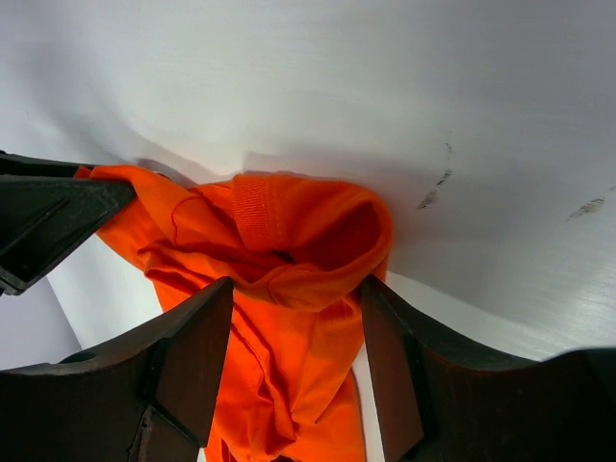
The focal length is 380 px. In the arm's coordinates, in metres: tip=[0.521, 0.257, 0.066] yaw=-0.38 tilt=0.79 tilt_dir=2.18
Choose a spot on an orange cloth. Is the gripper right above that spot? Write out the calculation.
Orange cloth: at (295, 240)
Spot straight below the gripper: (296, 282)
Gap right in the image ≈ -0.009 m
Gap up in the image ≈ 0.012 m
Image right, in the arm's axes = (cos(yaw), sin(yaw)) = (cos(-0.38), sin(-0.38)) = (0.929, -0.371)
Image up, in the arm's axes = (-sin(yaw), cos(yaw)) = (0.371, 0.929)
Move = gap right × image right + gap up × image up = -0.009 × (0.929, -0.371) + 0.012 × (0.371, 0.929) = (-0.004, 0.014) m
New position = tip + move = (0.521, 0.257) + (-0.004, 0.014) = (0.517, 0.271) m
Length of the move = √((-0.004)² + 0.014²) = 0.015 m
Lined up (within 0.02 m)? 0.015 < 0.02, so yes
